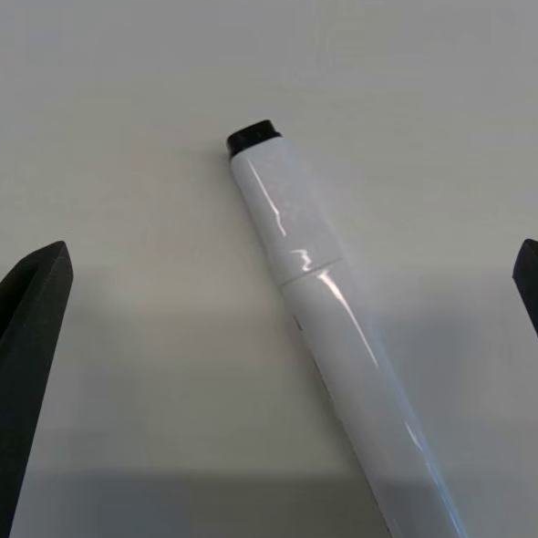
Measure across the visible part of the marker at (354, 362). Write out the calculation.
Physical size ≈ 1.6 cm
Edge pixels: (320, 378), (383, 350)
Size in the image = √((383 − 320)² + (378 − 350)²) = 69 px
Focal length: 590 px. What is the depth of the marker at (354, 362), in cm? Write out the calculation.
Depth = focal length × physical size ÷ size in the image = 590 × 1.6 ÷ 69 = 13.7 cm
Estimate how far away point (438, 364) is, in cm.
14.4
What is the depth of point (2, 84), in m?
0.15
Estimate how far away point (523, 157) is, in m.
0.15
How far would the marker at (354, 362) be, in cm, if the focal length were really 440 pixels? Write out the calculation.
Depth = focal length × physical size ÷ size in the image = 440 × 1.6 ÷ 69 = 10.2 cm
